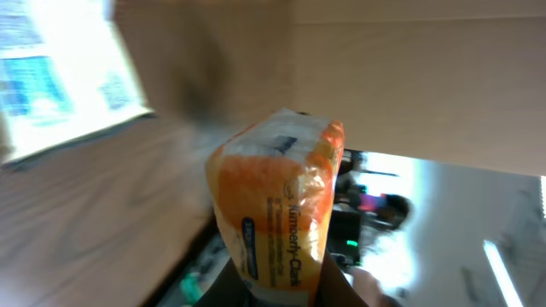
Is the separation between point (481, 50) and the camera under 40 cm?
no
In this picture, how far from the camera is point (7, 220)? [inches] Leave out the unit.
9.1
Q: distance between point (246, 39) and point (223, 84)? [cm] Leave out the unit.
13.3
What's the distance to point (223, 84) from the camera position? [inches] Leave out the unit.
20.8
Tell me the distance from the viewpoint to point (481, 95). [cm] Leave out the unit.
74.2
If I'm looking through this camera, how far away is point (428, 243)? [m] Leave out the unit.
3.265
